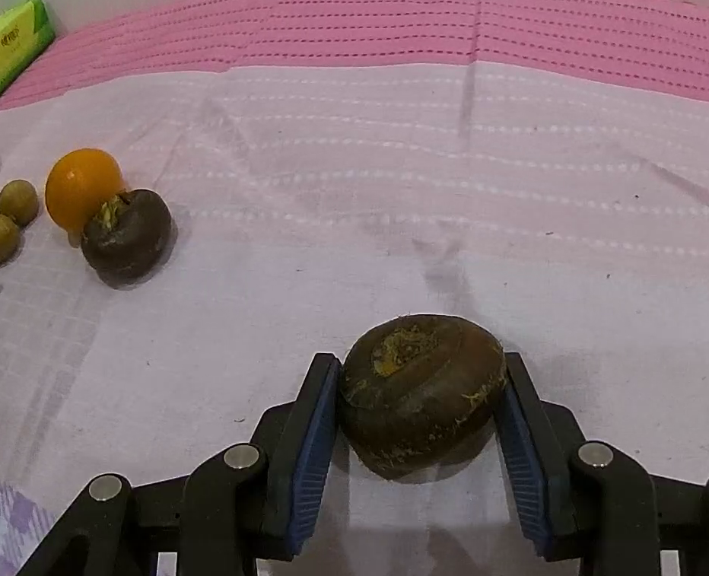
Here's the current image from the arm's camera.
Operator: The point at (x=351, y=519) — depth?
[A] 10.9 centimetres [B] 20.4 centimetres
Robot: [A]
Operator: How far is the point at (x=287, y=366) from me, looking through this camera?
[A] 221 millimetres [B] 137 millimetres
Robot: [B]
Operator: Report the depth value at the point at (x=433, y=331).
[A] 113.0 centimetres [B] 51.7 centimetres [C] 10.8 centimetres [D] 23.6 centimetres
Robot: [C]
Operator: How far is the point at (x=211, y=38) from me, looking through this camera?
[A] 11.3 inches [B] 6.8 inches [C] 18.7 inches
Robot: [A]
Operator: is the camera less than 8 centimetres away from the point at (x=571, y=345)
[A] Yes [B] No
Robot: [B]
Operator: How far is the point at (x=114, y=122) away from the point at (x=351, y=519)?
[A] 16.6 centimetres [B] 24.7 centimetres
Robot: [B]
